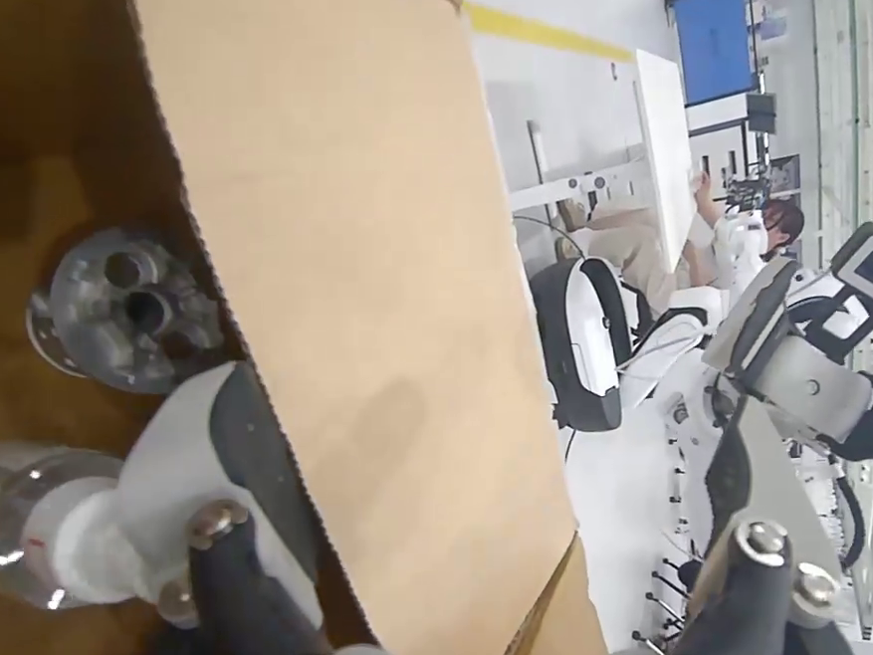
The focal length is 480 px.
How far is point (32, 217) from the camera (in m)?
0.172
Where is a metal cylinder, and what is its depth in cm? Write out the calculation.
Pixel: (122, 321)
Opposite edges: (86, 376), (182, 261)
Apparent span = sqrt((182 - 86)^2 + (376 - 261)^2) = 150 px
Physical span ≈ 5.6 cm
Depth = focal length * physical span / apparent span = 480 * 5.6 / 150 = 17.9 cm
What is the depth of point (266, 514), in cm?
8.2
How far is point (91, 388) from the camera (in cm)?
18.9
